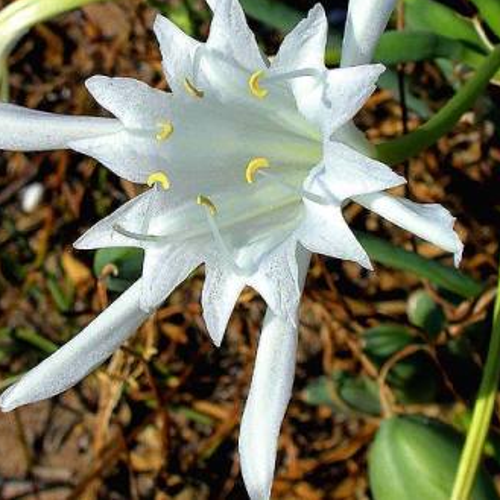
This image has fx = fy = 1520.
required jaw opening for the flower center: 4.5 centimeters
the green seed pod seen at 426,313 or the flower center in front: the flower center
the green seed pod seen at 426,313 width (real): 1.0 centimeters
